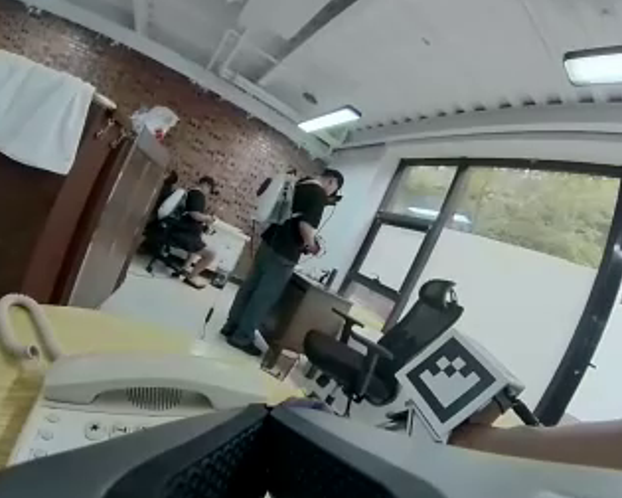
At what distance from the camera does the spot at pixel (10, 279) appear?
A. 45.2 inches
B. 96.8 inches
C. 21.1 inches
C
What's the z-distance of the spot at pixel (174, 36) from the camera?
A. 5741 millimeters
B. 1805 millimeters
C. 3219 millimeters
C
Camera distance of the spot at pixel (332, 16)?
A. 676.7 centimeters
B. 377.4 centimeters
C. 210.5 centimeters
C
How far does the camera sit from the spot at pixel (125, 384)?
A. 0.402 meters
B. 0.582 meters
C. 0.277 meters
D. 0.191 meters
D
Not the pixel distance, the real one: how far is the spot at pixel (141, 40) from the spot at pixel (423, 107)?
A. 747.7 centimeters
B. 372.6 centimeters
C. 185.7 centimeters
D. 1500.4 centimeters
B
